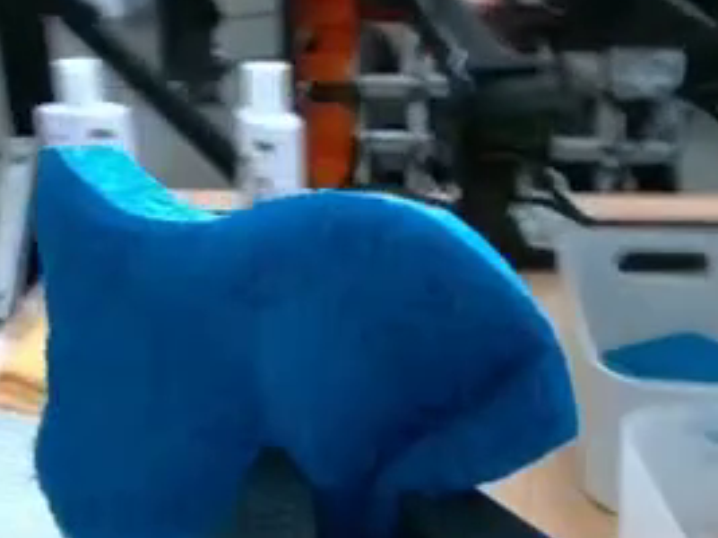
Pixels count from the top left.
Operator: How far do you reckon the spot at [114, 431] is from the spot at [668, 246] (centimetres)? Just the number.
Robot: 50.5
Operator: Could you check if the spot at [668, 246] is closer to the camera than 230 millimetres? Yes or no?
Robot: No
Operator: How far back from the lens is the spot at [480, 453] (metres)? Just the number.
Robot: 0.091
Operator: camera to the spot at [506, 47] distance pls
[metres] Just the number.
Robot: 0.667
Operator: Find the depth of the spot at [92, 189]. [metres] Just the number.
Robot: 0.125
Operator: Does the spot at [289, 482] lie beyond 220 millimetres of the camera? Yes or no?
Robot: No
